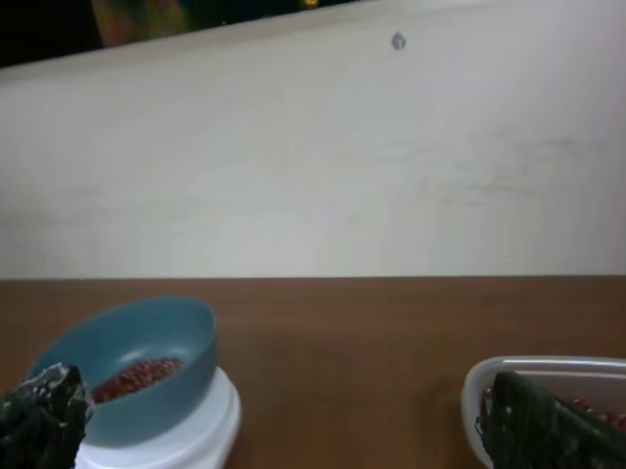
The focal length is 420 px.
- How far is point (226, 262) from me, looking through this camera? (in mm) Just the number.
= 715
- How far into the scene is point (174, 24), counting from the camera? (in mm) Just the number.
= 623
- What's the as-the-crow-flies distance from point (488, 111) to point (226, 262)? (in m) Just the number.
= 0.456
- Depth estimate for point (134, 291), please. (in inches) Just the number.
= 28.1
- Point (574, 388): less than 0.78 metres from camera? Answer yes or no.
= yes
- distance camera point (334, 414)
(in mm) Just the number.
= 412
